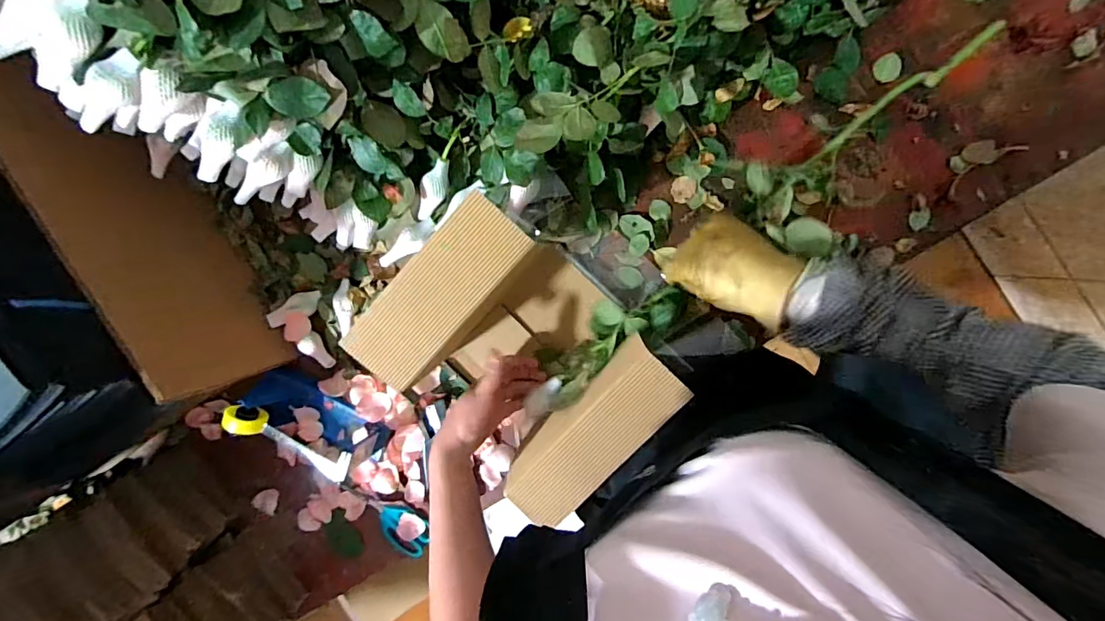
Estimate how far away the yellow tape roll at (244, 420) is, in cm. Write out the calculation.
Opposite edges: (221, 417), (268, 425)
Physical size ≈ 5.9 cm
Apparent size = √((268 − 221)² + (425 − 417)²) = 48 px
Focal length ≈ 490 px
Depth = focal length × physical size ÷ apparent size = 490 × 5.9 ÷ 48 = 60.2 cm
